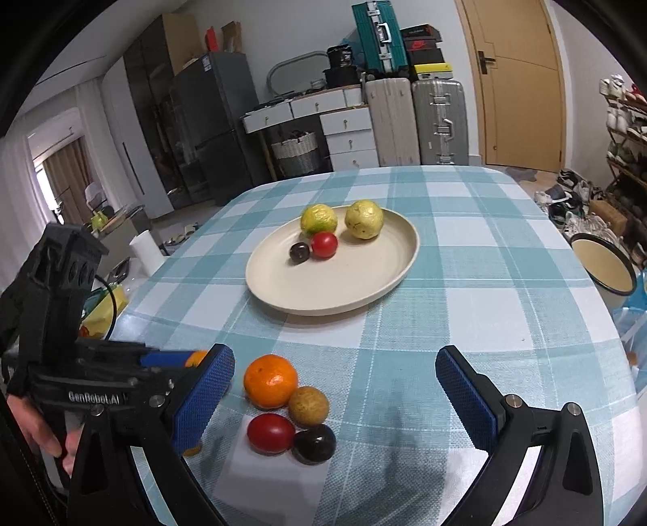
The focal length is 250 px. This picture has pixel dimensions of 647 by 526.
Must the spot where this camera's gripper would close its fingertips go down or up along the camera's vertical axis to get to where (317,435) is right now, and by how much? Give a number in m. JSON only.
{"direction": "down", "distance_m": 0.056}

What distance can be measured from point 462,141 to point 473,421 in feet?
5.74

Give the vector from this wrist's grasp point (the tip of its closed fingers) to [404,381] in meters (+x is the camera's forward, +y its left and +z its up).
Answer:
(0.036, -0.049, -0.037)

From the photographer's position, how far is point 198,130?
165.4 centimetres

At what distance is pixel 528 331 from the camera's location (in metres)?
0.16

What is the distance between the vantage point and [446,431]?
0.13 meters

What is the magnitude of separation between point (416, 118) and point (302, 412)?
1.74m

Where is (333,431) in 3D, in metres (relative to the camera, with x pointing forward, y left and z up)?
(0.148, 0.002, -0.103)

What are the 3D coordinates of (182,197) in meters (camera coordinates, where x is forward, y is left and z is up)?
(2.341, 1.757, 0.951)

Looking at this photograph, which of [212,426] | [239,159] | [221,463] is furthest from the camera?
[239,159]

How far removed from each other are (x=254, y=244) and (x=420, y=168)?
15.72 inches

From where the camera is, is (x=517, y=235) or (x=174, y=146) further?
(x=174, y=146)

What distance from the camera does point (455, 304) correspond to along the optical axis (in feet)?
0.68

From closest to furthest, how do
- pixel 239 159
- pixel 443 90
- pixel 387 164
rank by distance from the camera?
pixel 443 90, pixel 387 164, pixel 239 159

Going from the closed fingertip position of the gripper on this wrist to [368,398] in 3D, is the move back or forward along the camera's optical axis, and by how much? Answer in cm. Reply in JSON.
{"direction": "forward", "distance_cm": 3.3}

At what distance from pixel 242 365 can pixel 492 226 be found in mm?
344

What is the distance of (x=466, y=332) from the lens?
0.18 m

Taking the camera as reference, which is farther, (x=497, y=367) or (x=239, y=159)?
(x=239, y=159)

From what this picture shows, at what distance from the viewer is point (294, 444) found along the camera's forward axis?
0.420 feet

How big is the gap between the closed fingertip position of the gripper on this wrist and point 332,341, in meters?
0.08

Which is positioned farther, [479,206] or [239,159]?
[239,159]

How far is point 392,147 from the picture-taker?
1498 mm

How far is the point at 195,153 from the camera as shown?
5.963ft

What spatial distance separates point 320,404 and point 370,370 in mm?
51

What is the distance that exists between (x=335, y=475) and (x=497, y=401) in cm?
11.5

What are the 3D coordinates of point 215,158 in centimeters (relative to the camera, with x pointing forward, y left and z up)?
(181.5, 105.5, 107.6)

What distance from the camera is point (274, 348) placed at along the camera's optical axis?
214mm
